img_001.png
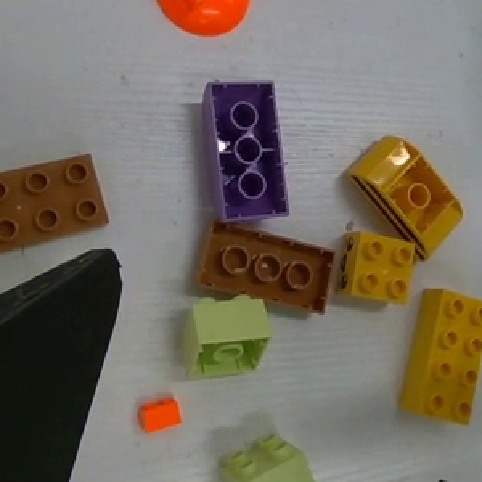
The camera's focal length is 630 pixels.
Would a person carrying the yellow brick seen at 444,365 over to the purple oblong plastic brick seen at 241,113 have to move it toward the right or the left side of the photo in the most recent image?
left
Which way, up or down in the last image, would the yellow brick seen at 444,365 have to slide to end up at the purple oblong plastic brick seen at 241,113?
up
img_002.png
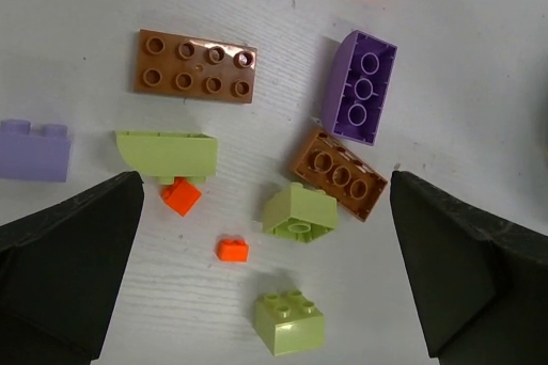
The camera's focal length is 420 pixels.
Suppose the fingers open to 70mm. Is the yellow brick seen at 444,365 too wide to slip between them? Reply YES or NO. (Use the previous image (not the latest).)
NO.
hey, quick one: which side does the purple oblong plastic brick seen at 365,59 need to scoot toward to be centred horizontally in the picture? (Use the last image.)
left
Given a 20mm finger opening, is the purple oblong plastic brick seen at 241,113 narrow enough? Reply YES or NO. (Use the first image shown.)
NO.
